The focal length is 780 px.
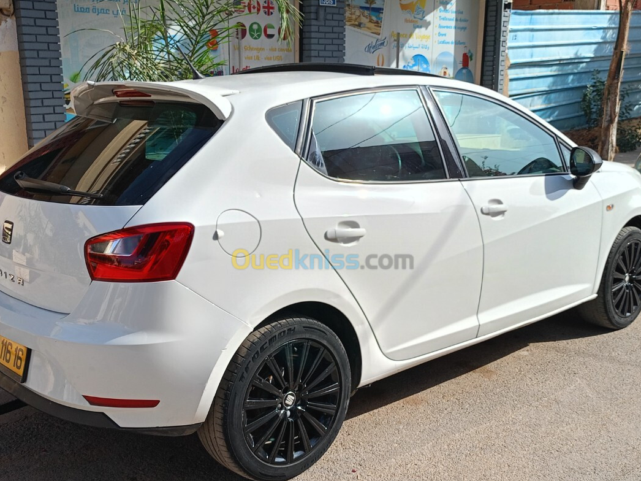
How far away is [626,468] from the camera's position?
3.45 m

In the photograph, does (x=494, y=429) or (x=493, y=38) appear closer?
(x=494, y=429)

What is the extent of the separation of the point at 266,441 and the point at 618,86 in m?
8.49

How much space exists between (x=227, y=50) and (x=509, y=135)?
6.14 m

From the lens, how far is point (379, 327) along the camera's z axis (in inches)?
141

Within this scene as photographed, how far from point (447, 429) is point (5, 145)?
5958 millimetres

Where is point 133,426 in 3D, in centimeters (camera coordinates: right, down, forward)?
(-71, 71, 295)

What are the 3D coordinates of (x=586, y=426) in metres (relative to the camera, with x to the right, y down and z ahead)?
(1.33, 0.93, 3.88)

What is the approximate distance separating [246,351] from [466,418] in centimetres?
148

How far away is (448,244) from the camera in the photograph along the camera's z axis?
3798 mm

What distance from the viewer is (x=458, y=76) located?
13095mm

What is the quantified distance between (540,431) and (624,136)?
1174 centimetres

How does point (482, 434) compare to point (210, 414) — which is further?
point (482, 434)

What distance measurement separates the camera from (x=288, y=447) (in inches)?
130

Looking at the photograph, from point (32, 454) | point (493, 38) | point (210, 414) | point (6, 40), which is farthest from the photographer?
point (493, 38)

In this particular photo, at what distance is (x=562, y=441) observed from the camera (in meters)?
3.72

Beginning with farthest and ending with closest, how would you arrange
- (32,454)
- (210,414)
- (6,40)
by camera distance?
(6,40) → (32,454) → (210,414)

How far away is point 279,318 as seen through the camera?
3.21 meters

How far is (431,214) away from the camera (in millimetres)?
3719

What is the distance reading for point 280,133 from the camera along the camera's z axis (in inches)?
130

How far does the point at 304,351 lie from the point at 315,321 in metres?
0.13

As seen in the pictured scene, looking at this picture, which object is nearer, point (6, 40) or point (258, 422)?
point (258, 422)

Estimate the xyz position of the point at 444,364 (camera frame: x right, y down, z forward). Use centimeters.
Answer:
(75, 75, 471)
